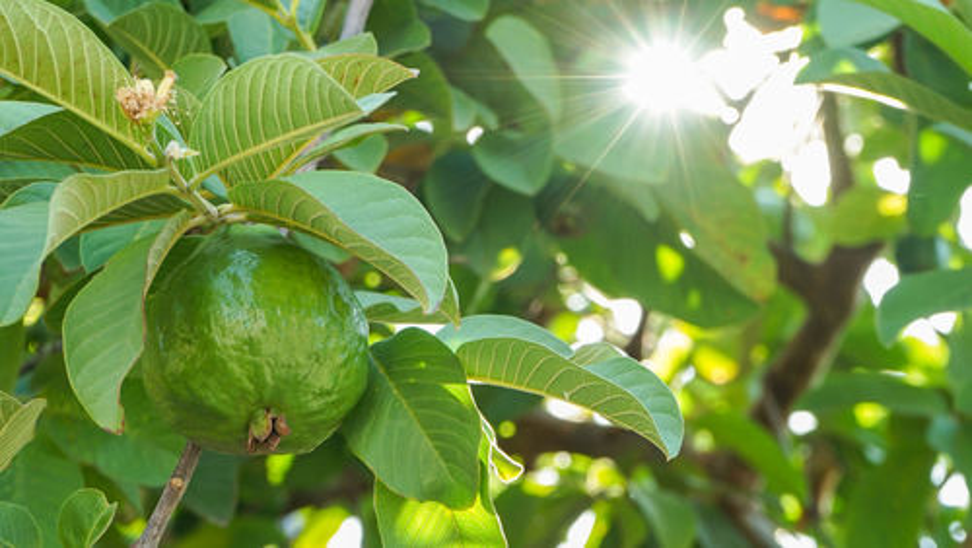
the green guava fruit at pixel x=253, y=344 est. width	3.0in.
